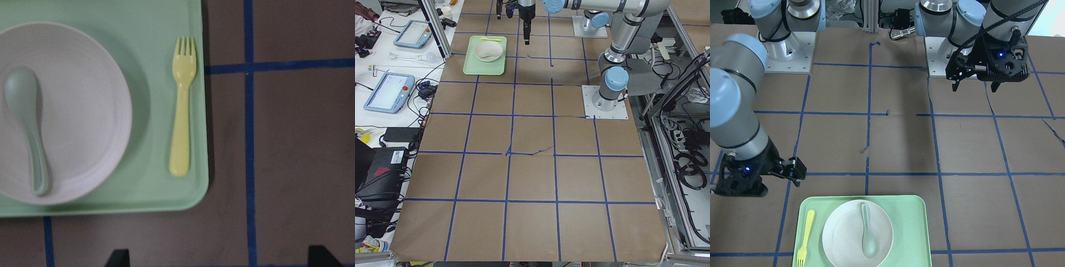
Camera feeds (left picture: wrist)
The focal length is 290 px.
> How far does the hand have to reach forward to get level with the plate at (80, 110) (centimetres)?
18 cm forward.
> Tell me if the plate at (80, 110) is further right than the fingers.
no
